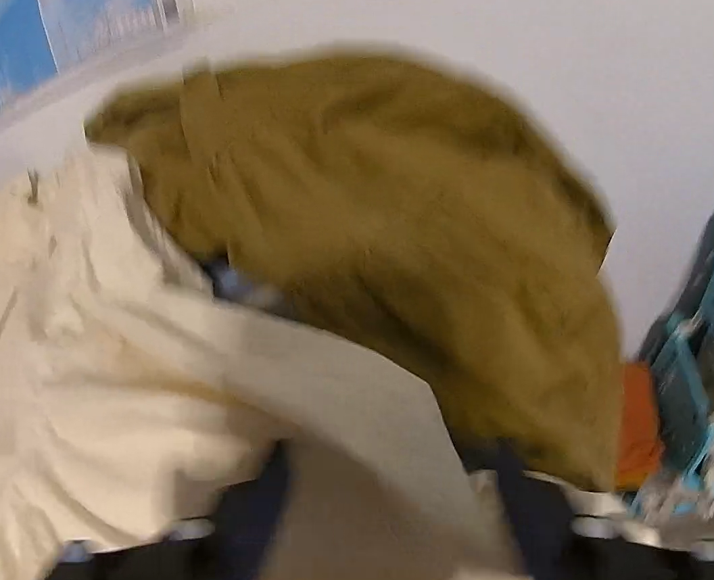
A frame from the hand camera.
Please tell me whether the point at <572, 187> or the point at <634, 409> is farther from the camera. point at <634, 409>
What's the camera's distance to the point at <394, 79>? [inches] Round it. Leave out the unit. 10
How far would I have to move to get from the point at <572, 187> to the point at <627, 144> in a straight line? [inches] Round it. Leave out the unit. 9
